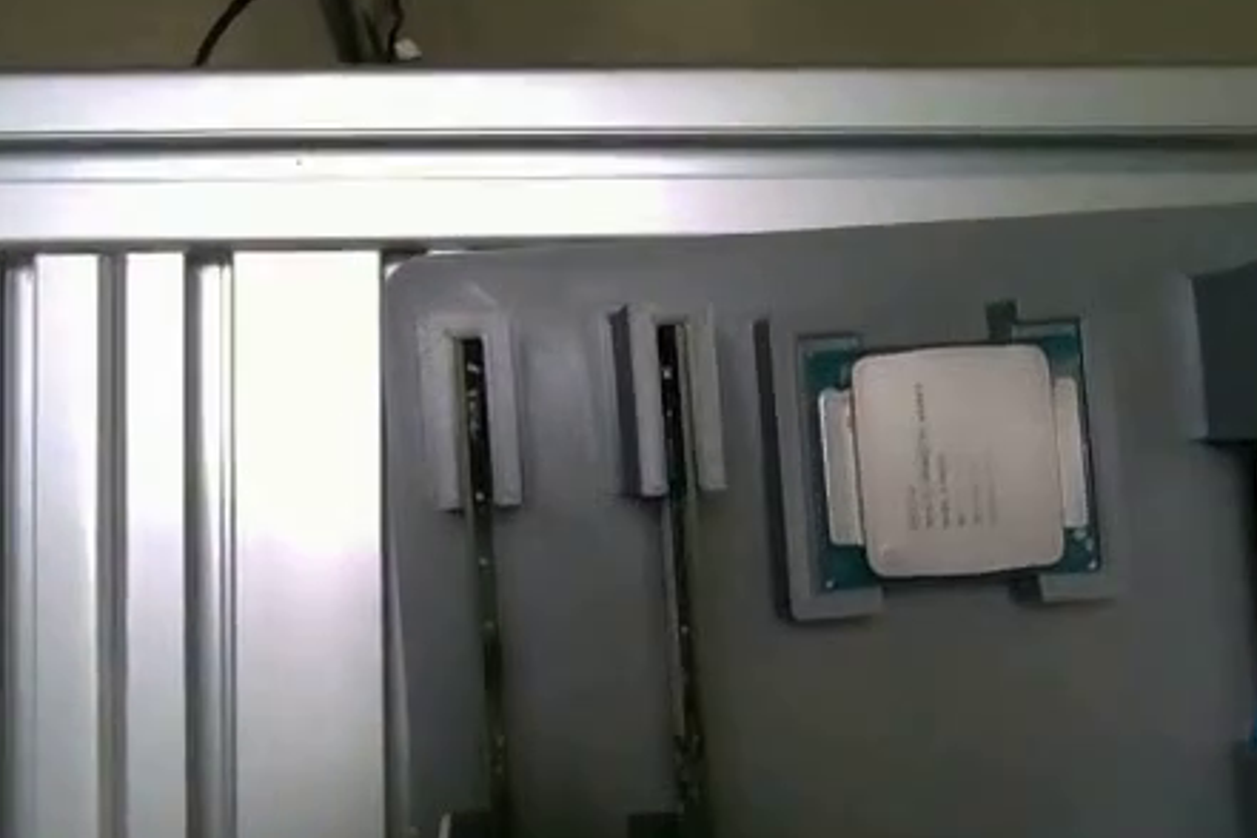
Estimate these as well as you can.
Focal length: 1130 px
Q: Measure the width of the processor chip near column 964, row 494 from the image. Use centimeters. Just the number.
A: 3.8
